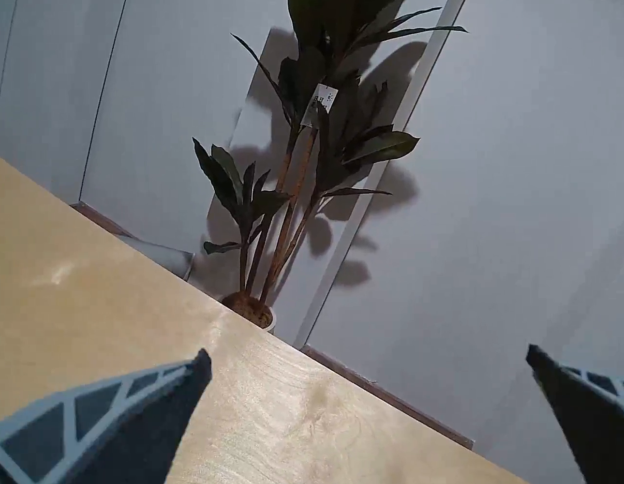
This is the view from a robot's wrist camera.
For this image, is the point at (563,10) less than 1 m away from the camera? No
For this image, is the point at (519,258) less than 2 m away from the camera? Yes
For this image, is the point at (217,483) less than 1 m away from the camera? Yes
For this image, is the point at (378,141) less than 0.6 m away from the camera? No
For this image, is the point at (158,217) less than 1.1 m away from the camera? No
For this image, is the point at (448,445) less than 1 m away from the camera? Yes
